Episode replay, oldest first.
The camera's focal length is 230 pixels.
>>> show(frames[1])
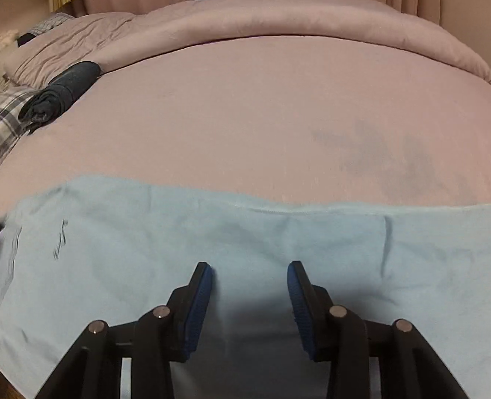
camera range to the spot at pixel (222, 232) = 5.0 inches
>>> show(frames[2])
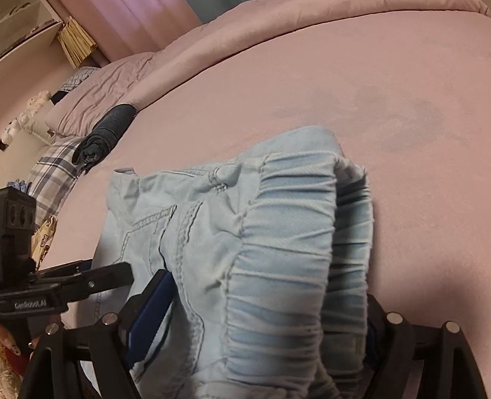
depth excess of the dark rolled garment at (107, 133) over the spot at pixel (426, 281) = 19.4 inches
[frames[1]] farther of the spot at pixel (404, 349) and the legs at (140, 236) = The legs at (140, 236)
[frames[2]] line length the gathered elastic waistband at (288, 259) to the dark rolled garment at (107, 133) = 27.1 inches
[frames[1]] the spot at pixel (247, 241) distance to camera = 4.8 inches
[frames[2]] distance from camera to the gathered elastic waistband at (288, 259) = 2.6 inches
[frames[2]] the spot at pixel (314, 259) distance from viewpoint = 2.5 inches
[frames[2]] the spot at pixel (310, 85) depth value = 8.7 inches
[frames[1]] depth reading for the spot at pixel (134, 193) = 6.2 inches
